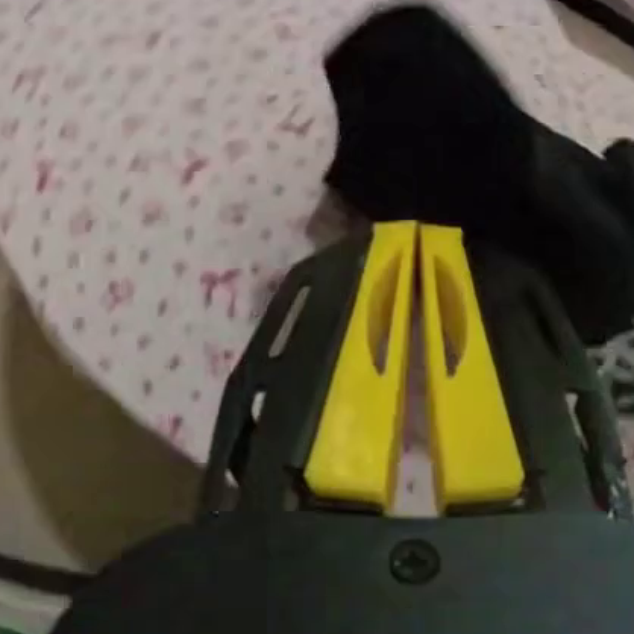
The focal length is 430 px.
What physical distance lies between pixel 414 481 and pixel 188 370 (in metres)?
0.174

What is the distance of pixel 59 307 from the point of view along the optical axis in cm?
27.2

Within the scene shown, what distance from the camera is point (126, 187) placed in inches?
11.86

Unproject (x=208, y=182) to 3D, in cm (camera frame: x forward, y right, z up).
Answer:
(31.8, -8.7, 9.9)

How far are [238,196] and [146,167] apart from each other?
76mm

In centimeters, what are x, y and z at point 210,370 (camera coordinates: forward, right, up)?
(29.0, -7.2, -3.7)

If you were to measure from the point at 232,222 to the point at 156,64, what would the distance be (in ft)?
0.549

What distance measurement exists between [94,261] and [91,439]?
0.117 meters

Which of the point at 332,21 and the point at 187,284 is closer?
the point at 187,284

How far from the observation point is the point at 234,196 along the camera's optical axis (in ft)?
1.055

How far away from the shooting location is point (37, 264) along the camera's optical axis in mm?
273

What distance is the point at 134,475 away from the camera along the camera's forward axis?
0.265 metres

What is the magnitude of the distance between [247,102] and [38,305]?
0.233 meters

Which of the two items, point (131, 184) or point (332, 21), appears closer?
point (131, 184)

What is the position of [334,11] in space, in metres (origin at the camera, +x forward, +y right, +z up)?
(0.397, 0.004, 0.334)

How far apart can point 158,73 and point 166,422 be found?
279 millimetres

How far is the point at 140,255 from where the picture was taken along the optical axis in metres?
0.294

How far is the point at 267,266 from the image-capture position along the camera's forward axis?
0.317m

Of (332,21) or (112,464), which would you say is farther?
(332,21)

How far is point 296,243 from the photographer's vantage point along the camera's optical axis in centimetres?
32.7

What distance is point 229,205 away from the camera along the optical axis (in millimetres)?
319
